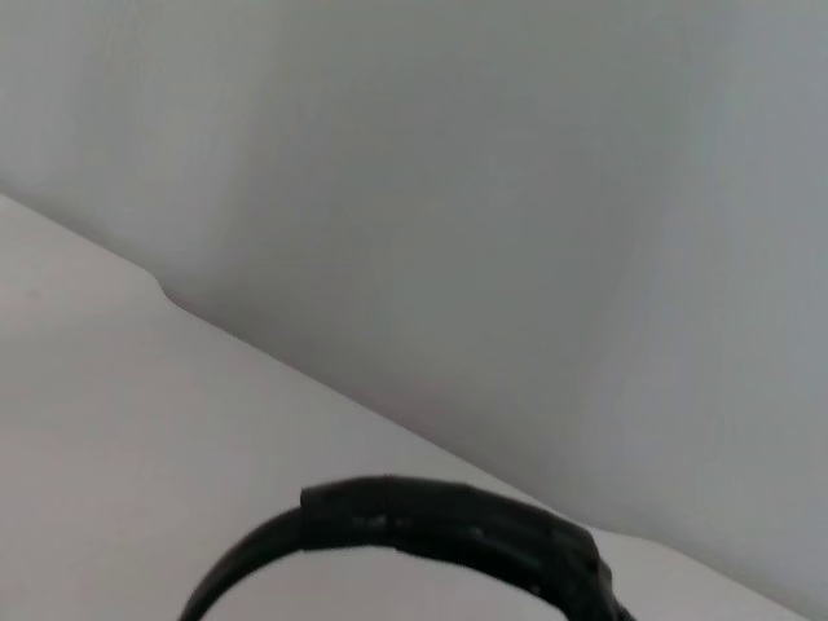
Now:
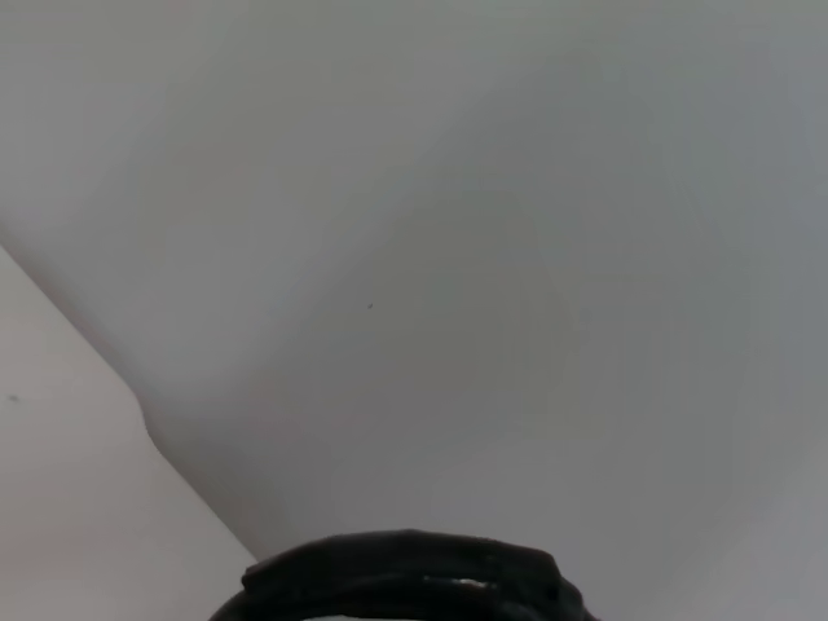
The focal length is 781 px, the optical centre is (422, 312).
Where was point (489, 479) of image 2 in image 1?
[445, 214]
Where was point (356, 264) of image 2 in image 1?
[269, 75]
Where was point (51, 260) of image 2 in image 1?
[50, 193]
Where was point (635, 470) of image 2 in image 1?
[563, 145]
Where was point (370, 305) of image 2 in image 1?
[294, 107]
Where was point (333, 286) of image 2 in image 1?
[259, 105]
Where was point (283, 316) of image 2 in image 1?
[233, 152]
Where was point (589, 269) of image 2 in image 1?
out of view
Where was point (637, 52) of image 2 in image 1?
out of view
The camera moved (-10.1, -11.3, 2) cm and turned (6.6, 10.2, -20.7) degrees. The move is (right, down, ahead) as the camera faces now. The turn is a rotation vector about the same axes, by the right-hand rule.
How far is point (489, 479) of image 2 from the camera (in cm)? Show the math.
In image 1: (445, 214)
Lens distortion: small
Corrected for the turn = (445, 214) rotated by (-6.6, -10.2, 20.7) degrees = (326, 292)
Disparity in y = 292 - 479 = -187 px
Pixels from centre = 292 - 312 = -20 px
Depth = (focal length * move down - pixels from centre * move ahead) / disparity = (781 * (-11.3) - (-20) * 2) / (-187) = (-8825.3 - (-40)) / (-187) = -8785.3 / (-187) = 47.0 cm
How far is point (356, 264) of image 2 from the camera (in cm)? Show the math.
In image 1: (269, 75)
Lens distortion: small
Corrected for the turn = (269, 75) rotated by (-6.6, -10.2, 20.7) degrees = (209, 97)
Disparity in y = 97 - 264 = -167 px
Pixels from centre = 97 - 312 = -215 px
Depth = (focal length * move down - pixels from centre * move ahead) / disparity = (781 * (-11.3) - (-215) * 2) / (-167) = (-8825.3 - (-430)) / (-167) = -8395.3 / (-167) = 50.3 cm
